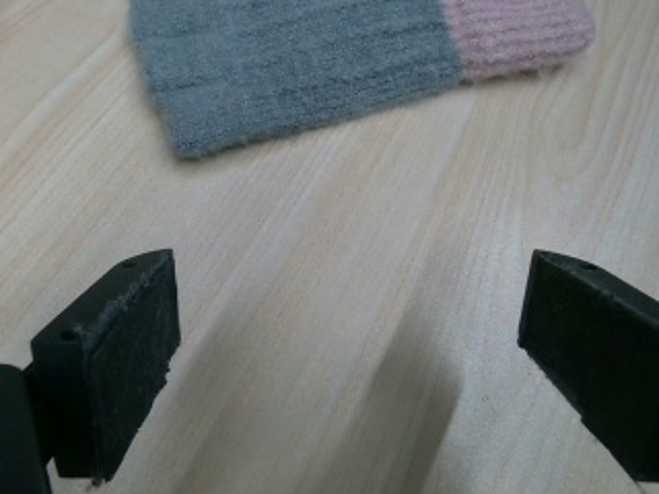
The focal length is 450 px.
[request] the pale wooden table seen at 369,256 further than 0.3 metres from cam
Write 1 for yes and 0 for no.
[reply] 0
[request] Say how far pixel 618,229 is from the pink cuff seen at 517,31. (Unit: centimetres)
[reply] Around 8 centimetres, point to point.
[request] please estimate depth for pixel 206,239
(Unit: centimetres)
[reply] 13 centimetres or so.
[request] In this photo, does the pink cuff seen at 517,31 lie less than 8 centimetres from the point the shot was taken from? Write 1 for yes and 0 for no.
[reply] 0
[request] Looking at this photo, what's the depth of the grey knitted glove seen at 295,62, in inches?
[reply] Estimated at 6 inches.
